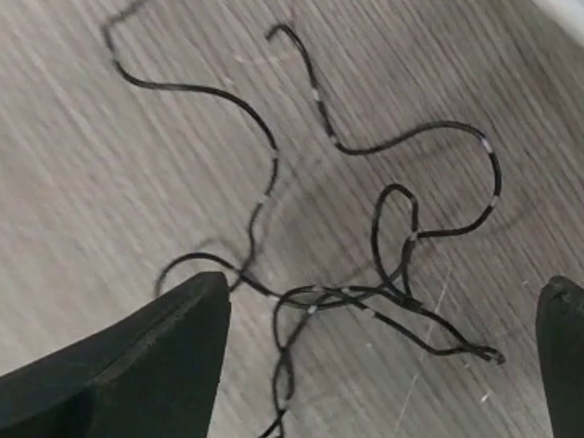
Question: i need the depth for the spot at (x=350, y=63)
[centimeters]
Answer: about 17.5 cm

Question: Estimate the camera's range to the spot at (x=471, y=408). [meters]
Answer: about 0.179 m

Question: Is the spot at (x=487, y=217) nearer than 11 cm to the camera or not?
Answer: no

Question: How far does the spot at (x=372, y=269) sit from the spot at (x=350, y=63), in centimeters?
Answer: about 5.3 cm

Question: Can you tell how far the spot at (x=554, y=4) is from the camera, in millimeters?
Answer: about 132 mm

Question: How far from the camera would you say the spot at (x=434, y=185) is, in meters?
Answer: about 0.174 m

